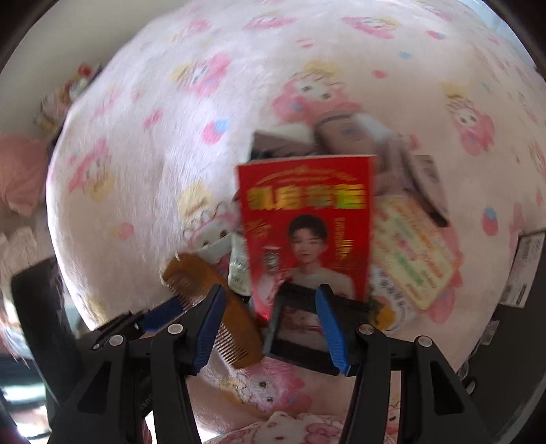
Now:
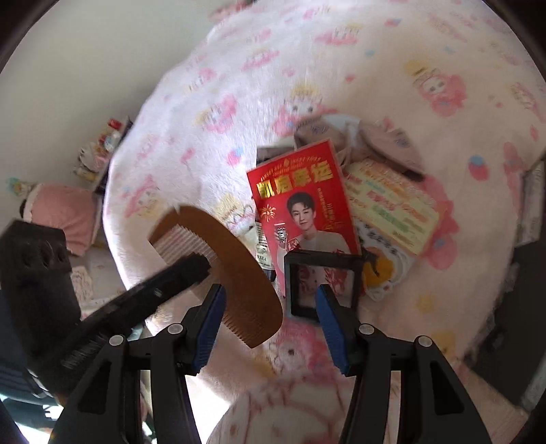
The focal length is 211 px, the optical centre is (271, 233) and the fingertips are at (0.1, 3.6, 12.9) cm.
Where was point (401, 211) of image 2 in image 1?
[421, 262]
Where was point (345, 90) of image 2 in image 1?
[372, 86]
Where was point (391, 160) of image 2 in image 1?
[426, 198]
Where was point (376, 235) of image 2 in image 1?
[389, 285]
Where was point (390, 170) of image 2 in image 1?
[422, 212]
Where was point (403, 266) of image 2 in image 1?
[405, 318]
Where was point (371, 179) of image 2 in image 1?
[400, 218]
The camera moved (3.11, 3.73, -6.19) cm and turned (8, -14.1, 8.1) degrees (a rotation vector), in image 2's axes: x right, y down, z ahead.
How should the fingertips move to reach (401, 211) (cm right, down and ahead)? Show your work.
Same point in image 1: (421, 262)
Lens distortion: too large to triangulate
Depth ≈ 16.0 cm
Right of the camera ≈ 11.6 cm
Down from the camera ≈ -2.0 cm
Offset = (right, down, depth) - fingertips = (11.6, -2.0, 16.0) - (0.1, 3.6, 12.9) = (11.5, -5.6, 3.1) cm
Is that point where the fingertips would close? no
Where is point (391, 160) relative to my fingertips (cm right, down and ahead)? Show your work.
Same point in image 1: (426, 198)
Lens distortion: too large to triangulate
Depth ≈ 17.3 cm
Right of the camera ≈ 11.9 cm
Down from the camera ≈ -7.2 cm
Offset = (right, down, depth) - fingertips = (11.9, -7.2, 17.3) - (0.1, 3.6, 12.9) = (11.8, -10.8, 4.4) cm
Is that point where the fingertips would close? no
